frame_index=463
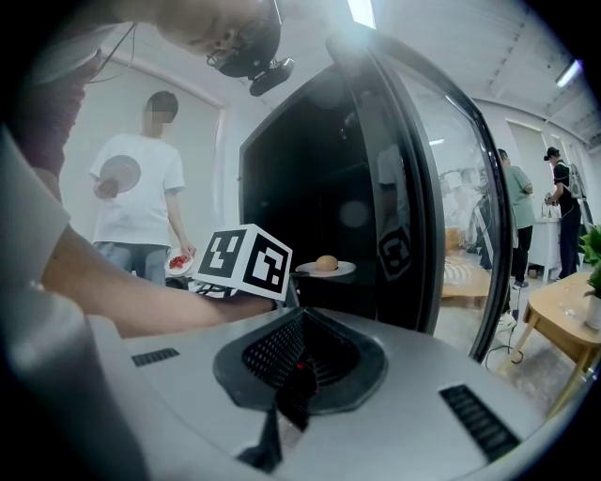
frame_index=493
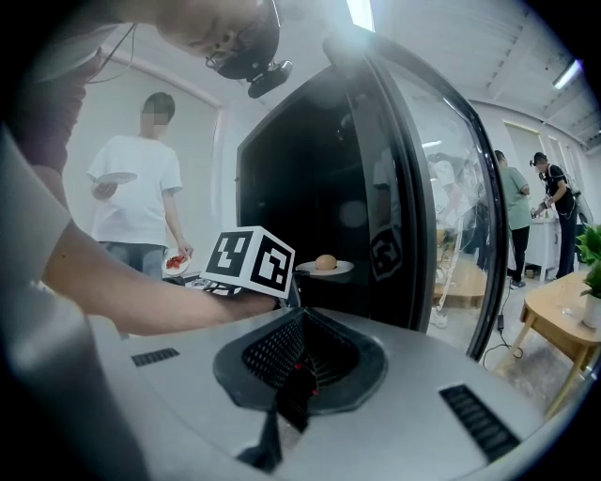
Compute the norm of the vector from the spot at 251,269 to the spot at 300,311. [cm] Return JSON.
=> {"estimate_cm": 5.7}
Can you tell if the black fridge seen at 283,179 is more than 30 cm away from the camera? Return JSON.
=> {"estimate": true}
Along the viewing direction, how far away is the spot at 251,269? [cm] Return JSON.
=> {"estimate_cm": 12.2}
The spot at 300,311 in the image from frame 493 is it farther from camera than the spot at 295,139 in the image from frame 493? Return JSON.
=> {"estimate": false}
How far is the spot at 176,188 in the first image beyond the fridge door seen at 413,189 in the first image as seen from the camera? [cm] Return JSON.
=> {"estimate_cm": 47.7}
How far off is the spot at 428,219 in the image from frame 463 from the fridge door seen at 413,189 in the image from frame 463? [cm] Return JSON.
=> {"estimate_cm": 2.4}
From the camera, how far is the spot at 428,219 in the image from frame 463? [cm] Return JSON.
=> {"estimate_cm": 7.9}
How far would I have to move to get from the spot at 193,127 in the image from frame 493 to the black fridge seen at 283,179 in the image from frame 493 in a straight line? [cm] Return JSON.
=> {"estimate_cm": 166.2}
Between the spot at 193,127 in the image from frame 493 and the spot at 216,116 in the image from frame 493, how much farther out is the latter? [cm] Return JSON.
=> {"estimate_cm": 22.9}
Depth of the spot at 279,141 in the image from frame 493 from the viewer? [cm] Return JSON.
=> {"estimate_cm": 28.8}
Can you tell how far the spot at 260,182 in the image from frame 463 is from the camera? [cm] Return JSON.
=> {"estimate_cm": 37.1}
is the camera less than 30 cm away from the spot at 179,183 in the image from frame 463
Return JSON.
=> {"estimate": false}
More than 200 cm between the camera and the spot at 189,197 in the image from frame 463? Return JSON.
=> {"estimate": false}
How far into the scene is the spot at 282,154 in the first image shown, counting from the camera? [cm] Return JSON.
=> {"estimate_cm": 32.6}
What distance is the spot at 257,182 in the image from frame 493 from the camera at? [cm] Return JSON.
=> {"estimate_cm": 37.0}
